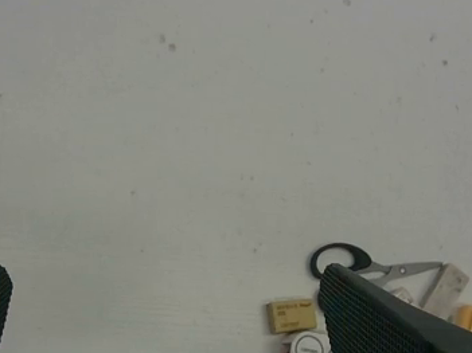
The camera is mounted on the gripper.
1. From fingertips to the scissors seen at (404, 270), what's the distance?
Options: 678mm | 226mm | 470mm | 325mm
325mm
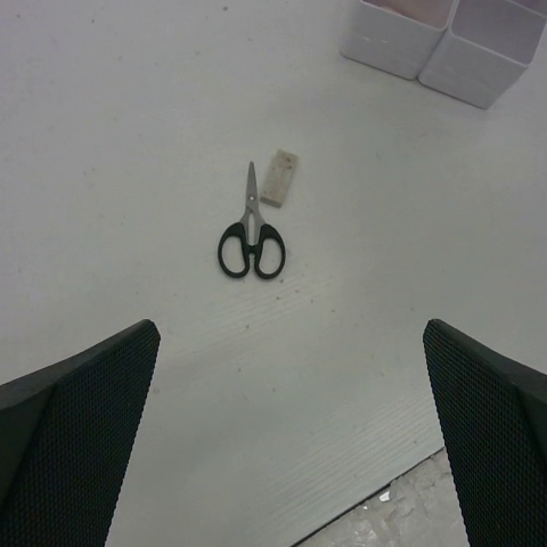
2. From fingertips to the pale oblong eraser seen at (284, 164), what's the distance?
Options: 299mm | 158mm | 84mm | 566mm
299mm
